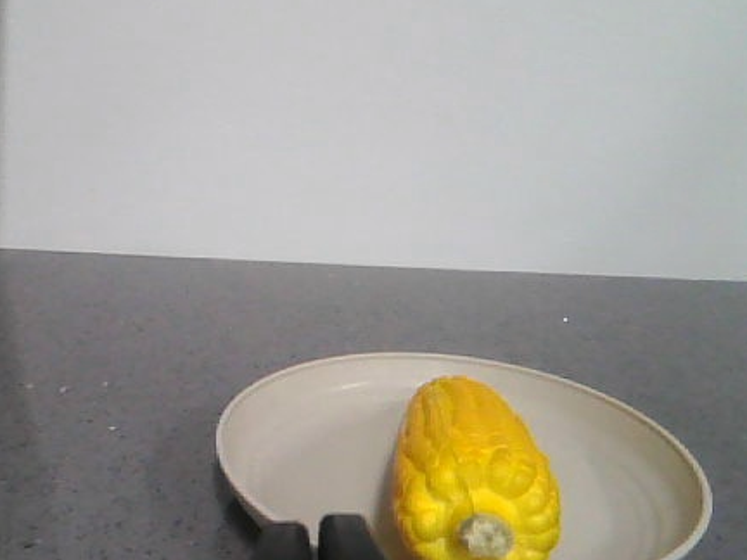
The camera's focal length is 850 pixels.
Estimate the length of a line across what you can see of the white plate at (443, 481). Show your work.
Physical size ≈ 18.6 cm
Edges: (216, 444), (705, 525)
Size in the image = √((705 - 216)² + (525 - 444)²) = 496 px
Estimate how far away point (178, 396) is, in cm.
44.4
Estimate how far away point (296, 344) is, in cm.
52.4
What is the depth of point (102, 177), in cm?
67.4
